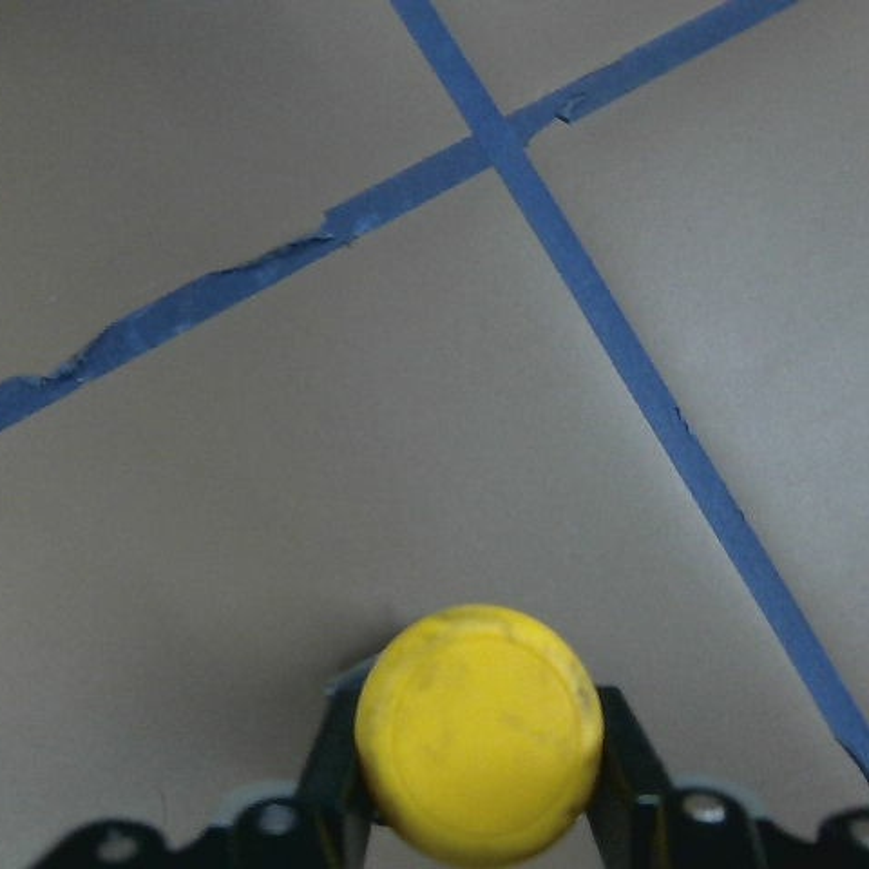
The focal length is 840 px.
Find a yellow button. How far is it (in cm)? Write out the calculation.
Position in the image: (477, 719)
Edge pixels: (370, 790), (590, 680)
Apparent size = √((590 − 370)² + (790 − 680)²) = 246 px
True size ≈ 4.0 cm
Distance from the camera = focal length × true size / apparent size = 840 × 4.0 / 246 = 13.7 cm
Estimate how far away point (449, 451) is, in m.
0.213
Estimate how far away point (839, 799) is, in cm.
22.3
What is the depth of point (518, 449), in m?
0.217
